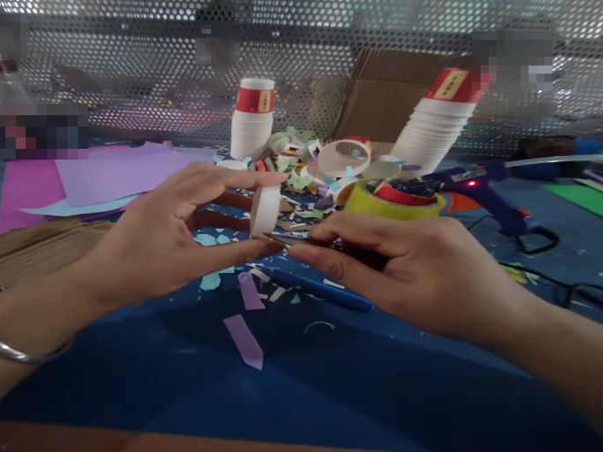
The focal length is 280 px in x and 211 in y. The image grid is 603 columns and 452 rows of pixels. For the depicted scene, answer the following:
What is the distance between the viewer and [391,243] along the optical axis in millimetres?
166

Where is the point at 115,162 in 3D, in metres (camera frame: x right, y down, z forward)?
(-0.315, -0.144, 0.411)

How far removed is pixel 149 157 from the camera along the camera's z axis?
1.458ft

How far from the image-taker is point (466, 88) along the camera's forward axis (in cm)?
39.8

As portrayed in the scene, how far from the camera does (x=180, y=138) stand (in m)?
0.549

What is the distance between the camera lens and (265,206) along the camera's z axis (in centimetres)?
17.5

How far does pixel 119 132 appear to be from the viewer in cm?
52.5

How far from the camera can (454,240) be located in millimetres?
161

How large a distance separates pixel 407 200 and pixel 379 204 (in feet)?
0.094

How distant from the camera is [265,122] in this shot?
0.464 meters

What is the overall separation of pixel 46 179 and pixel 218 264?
386 millimetres

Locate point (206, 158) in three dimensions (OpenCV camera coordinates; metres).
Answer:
(-0.171, -0.163, 0.473)

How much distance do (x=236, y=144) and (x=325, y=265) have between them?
0.402 metres

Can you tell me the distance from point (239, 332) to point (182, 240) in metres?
0.119

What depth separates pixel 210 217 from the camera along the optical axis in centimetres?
20.9

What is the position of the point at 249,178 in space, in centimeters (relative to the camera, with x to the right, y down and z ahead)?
(-3.3, -3.9, 17.0)

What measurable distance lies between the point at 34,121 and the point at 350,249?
59.2cm

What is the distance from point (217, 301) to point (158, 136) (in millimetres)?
515

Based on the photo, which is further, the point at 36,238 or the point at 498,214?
the point at 498,214
